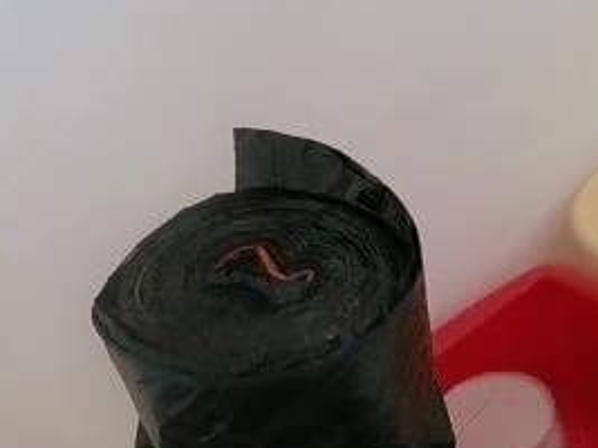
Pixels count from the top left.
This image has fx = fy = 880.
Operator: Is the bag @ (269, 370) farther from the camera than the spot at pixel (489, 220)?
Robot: Nope
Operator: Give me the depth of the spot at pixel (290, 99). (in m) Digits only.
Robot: 0.376
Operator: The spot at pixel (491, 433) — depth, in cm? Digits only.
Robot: 32.9
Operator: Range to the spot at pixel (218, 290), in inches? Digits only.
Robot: 5.7
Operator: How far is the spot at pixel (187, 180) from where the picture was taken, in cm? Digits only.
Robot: 35.4
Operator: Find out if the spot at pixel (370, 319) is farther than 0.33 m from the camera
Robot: Nope
